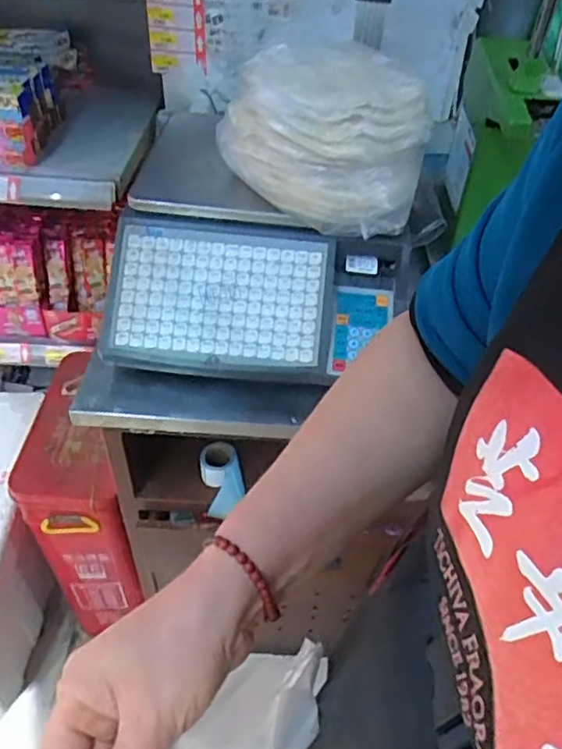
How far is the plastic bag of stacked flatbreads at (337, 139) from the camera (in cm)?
71.8
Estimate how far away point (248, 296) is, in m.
0.705
